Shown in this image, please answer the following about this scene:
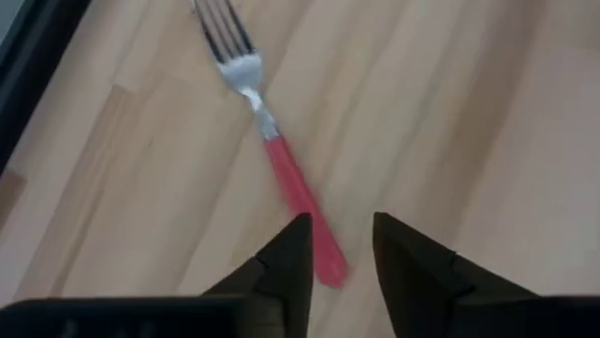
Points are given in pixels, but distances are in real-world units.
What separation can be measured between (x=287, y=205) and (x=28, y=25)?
0.182m

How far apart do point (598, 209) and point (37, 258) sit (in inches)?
13.16

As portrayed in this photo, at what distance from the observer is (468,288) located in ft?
0.199

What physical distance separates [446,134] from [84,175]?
218 mm

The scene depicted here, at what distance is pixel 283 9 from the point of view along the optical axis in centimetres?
20.8

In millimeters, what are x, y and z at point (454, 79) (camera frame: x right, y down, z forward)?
(93, -54, 201)

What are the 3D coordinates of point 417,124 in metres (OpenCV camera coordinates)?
(0.070, -0.027, 0.200)

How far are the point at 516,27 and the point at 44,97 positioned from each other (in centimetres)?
29.1

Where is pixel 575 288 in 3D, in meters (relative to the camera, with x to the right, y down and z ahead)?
(0.162, 0.070, 0.189)

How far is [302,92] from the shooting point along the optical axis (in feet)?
0.669

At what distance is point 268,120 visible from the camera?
0.667 ft

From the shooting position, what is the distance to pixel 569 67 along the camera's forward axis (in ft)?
0.650

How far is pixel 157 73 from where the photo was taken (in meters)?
0.208

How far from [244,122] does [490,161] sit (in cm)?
14.9

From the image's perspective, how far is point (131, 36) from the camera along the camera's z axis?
8.29 inches

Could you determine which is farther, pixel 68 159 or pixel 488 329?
pixel 68 159

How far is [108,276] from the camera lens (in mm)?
201

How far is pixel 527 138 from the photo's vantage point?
196 millimetres

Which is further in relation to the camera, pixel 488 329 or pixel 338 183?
pixel 338 183

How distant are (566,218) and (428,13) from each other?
0.487 feet

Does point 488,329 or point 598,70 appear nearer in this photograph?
point 488,329
